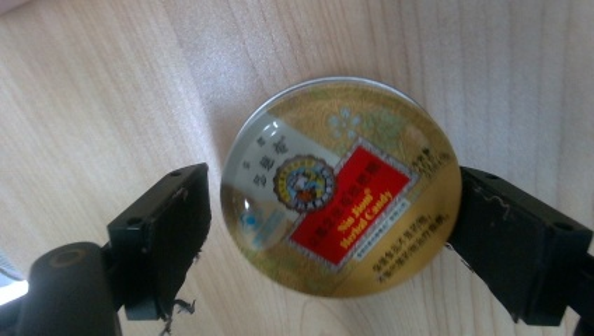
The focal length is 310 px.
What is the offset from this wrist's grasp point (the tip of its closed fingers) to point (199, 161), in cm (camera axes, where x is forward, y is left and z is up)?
(0.1, 4.5, 0.9)

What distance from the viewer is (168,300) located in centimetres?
7.1

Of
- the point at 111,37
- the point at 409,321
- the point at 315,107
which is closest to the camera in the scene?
the point at 315,107

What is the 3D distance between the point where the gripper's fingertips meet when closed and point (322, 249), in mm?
32

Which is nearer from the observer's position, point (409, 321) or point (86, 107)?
point (86, 107)

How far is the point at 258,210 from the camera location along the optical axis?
83 millimetres

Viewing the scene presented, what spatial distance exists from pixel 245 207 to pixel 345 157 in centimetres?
3.0

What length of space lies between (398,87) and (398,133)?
0.03 meters

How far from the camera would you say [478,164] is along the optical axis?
0.350 ft

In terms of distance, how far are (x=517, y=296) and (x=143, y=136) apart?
0.395 ft

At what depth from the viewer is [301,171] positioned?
0.08m

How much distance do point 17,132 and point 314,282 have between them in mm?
122

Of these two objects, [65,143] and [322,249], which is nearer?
[322,249]

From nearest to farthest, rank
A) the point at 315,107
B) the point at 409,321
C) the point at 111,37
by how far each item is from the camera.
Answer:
the point at 315,107, the point at 111,37, the point at 409,321

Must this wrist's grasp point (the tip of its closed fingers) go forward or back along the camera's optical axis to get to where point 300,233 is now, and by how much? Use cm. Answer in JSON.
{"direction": "back", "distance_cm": 2.9}

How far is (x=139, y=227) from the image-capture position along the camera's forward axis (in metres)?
0.06

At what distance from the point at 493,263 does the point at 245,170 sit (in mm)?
66

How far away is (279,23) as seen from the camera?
0.09 m

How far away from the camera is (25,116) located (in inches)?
4.35

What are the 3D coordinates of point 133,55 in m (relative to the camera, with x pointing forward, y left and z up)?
(0.100, 0.054, 0.037)

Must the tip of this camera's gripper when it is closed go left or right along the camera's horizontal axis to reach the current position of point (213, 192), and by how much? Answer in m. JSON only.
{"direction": "left", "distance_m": 0.036}

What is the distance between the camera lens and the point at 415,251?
0.08 meters

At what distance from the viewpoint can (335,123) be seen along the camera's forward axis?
0.245ft

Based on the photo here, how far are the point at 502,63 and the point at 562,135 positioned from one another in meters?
0.03

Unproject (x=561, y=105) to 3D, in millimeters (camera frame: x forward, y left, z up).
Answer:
(97, -85, 20)

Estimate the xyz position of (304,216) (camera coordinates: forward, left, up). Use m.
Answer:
(0.082, -0.002, -0.013)

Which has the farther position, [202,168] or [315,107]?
[202,168]
